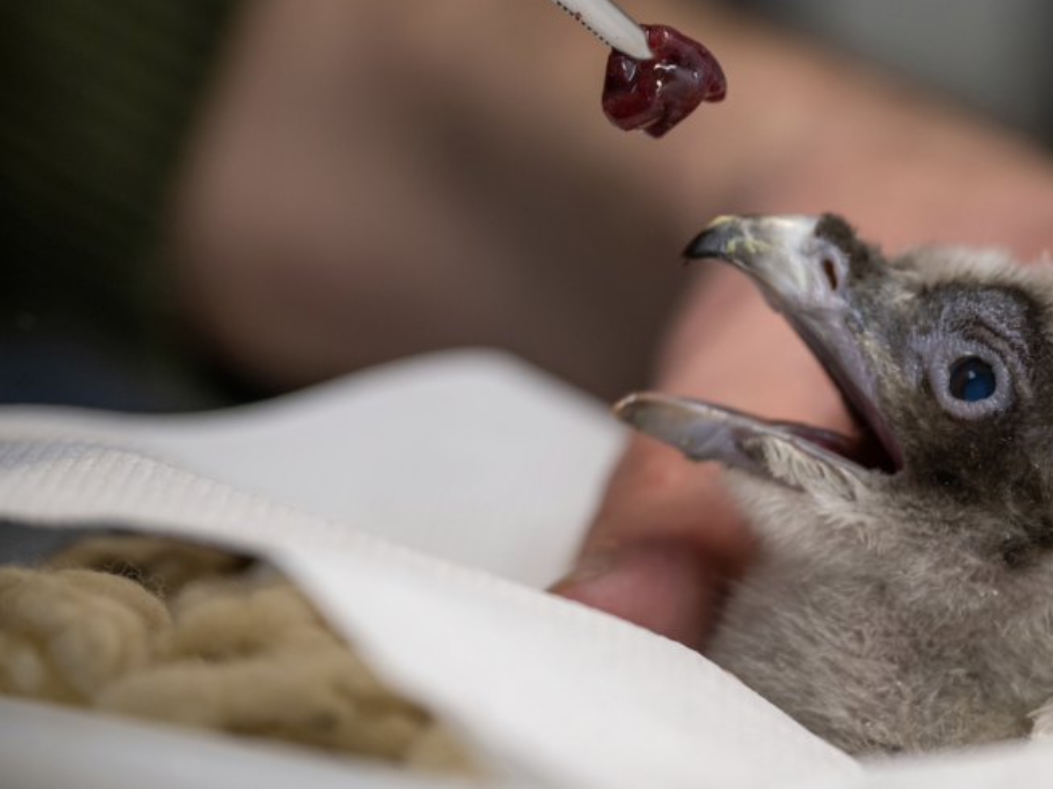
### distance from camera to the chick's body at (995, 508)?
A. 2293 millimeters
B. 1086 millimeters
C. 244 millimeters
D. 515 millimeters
C. 244 millimeters

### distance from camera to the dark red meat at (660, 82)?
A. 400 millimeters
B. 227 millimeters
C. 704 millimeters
B. 227 millimeters

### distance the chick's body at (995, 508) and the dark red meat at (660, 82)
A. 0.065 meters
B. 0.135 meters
A. 0.065 meters

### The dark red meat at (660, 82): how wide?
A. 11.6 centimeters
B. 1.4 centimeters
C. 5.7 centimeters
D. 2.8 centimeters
B. 1.4 centimeters

